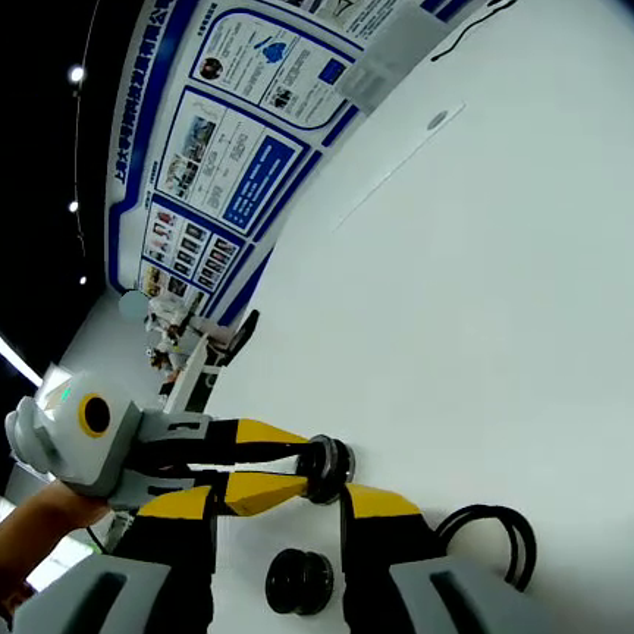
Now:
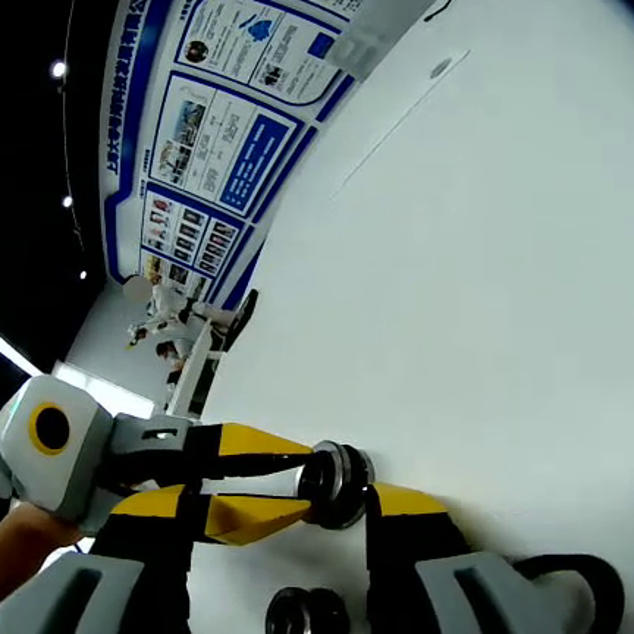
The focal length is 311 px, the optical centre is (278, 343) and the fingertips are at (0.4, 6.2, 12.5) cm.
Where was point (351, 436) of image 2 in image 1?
[341, 431]
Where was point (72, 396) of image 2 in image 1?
[112, 389]
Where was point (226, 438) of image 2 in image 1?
[241, 430]
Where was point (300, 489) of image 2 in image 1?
[298, 469]
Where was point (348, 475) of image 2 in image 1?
[335, 460]
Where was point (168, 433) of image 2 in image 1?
[189, 426]
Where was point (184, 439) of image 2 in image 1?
[206, 430]
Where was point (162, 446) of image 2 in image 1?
[186, 436]
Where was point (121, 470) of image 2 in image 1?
[147, 455]
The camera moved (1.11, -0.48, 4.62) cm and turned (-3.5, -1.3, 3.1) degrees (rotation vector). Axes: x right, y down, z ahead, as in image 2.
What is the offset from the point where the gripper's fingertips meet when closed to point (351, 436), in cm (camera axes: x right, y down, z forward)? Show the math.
Same point in image 1: (341, 431)
Lens distortion: small
With the camera's turn undone = (341, 431) rotated by (3.5, 1.3, -3.1) degrees = (352, 408)
Disparity in y = 408 - 436 = -28 px
Pixels from centre = 408 - 343 = 65 px
Depth = (focal length * move down - pixels from centre * move ahead) / disparity = (311 * (-0.48) - 65 * 4.62) / (-28) = (-149.28 - 300.3) / (-28) = -449.58 / (-28) = 16.1 cm
Right of the camera ≈ 3.9 cm
Down from the camera ≈ 5.1 cm
From the fingertips = (right, down, depth) - fingertips = (3.9, 5.1, 16.1) - (0.4, 6.2, 12.5) = (3.5, -1.1, 3.6) cm
Would the fingertips close on that exact spot? no
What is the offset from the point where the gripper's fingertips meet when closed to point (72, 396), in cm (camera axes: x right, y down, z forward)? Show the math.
Same point in image 1: (112, 389)
Lens distortion: too large to triangulate
Depth ≈ 13.7 cm
Right of the camera ≈ -10.9 cm
Down from the camera ≈ 2.9 cm
From the fingertips = (right, down, depth) - fingertips = (-10.9, 2.9, 13.7) - (0.4, 6.2, 12.5) = (-11.3, -3.3, 1.2) cm
Would the fingertips close on that exact spot? no
